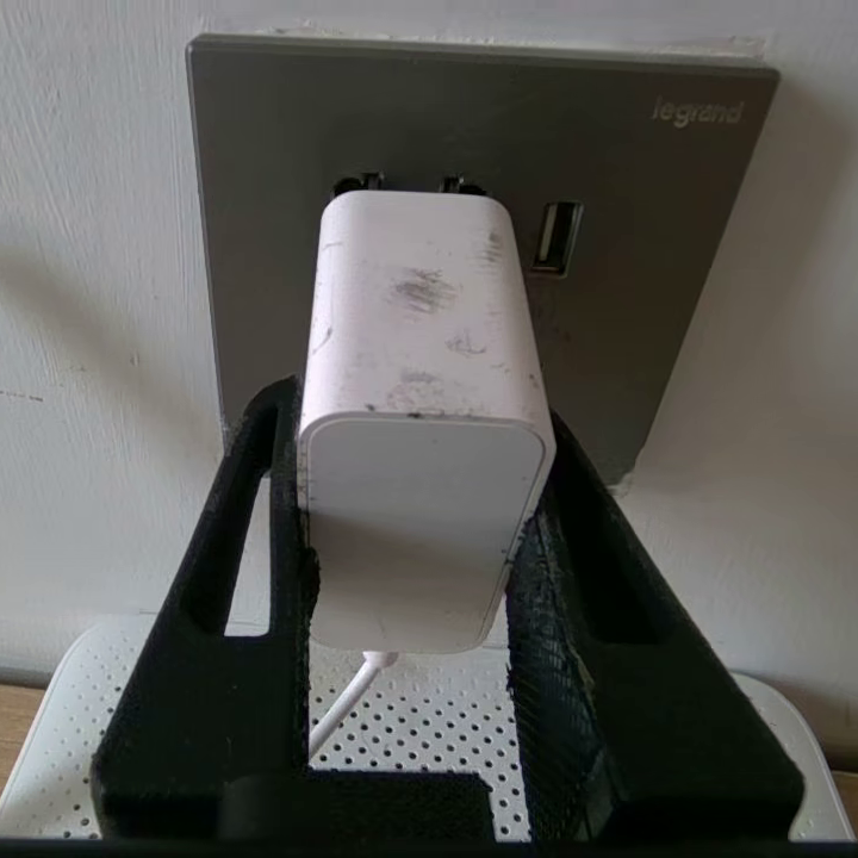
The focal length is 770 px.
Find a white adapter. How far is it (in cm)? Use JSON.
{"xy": [426, 359], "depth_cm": 9.1}
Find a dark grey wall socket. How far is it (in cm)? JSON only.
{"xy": [640, 274], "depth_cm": 12.3}
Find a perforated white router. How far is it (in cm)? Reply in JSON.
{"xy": [402, 740], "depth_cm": 19.6}
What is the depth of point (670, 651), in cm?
7.6
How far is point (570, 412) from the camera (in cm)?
14.1
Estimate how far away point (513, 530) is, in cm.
9.9
